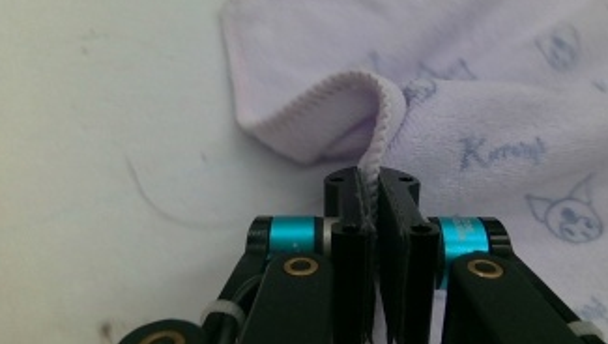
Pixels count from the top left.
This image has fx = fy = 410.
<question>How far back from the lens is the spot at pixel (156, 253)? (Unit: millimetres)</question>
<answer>120</answer>
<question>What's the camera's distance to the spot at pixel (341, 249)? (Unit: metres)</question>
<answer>0.08</answer>
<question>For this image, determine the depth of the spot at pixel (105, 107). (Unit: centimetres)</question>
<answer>15</answer>
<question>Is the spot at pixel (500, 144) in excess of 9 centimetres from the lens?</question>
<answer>Yes</answer>
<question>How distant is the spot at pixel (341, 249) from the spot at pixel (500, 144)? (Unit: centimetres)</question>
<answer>8</answer>
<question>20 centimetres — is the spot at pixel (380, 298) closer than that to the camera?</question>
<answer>Yes</answer>
